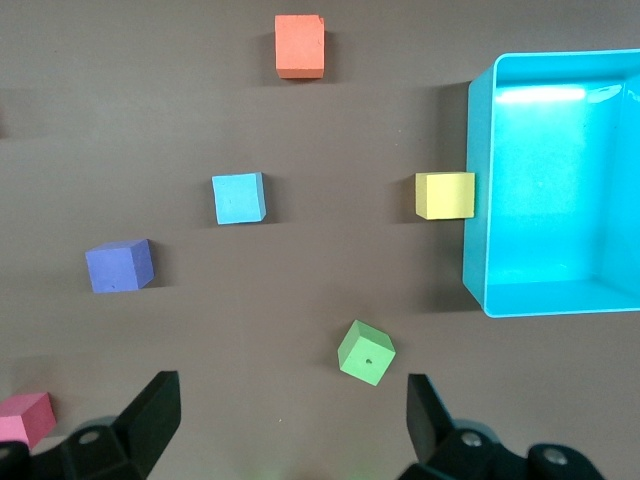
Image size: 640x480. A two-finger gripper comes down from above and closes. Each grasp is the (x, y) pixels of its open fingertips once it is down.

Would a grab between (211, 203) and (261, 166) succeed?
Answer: Yes

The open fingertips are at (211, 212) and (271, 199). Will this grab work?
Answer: Yes

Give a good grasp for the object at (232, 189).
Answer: [[212, 199], [269, 194]]

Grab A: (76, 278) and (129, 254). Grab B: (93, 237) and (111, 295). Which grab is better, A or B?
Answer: B

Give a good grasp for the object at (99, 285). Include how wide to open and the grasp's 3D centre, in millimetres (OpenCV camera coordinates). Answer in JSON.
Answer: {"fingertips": [[117, 234], [127, 294]], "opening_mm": 89, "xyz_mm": [-285, 34, 548]}

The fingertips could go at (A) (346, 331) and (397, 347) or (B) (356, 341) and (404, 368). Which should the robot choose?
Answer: A

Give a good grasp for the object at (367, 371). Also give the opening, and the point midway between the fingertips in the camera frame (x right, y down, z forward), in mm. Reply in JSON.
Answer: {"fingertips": [[337, 366], [380, 328]], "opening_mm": 88, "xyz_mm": [54, 159, 582]}

